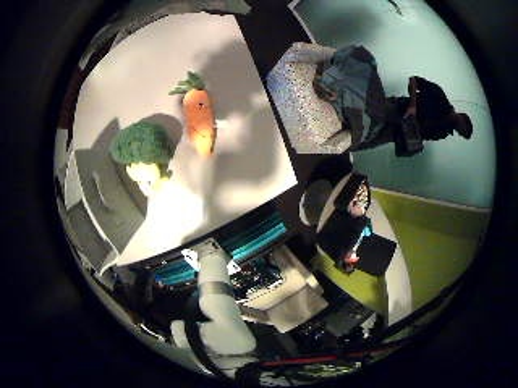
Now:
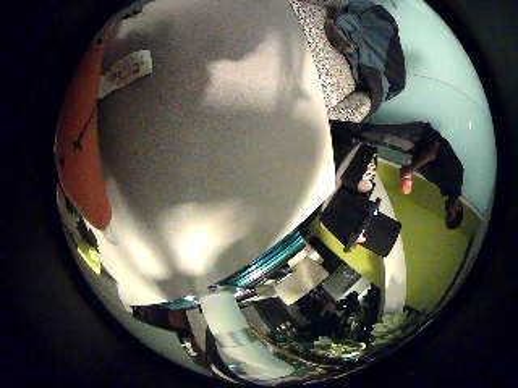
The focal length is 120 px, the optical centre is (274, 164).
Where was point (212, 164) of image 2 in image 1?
[242, 154]
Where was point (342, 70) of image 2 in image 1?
[329, 115]
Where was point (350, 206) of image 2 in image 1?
[342, 226]
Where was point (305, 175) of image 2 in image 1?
[274, 167]
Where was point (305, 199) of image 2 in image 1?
[276, 180]
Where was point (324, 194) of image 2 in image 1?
[289, 182]
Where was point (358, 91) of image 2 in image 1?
[344, 129]
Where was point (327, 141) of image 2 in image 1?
[285, 154]
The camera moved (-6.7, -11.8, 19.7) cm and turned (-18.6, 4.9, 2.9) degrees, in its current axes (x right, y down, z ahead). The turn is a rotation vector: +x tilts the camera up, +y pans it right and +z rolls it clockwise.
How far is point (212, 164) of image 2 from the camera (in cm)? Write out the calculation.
Match in image 1: (242, 154)
Lens distortion: small
With the camera's turn undone = (242, 154) rotated by (18.6, -4.9, -2.9) degrees = (226, 113)
Shift in y = 113 - 164 = -51 px
Pixels from centre = 113 - 164 = -51 px
Depth = (focal length × move down - pixels from centre × move ahead) / shift = (120 × (-11.8) - (-51) × 19.7) / (-51) = (-1416 - (-1004.7)) / (-51) = -411.3 / (-51) = 8.1 cm
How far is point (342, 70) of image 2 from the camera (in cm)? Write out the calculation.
Match in image 1: (329, 115)
Lens distortion: too large to triangulate
Estimated depth ≈ 53.9 cm
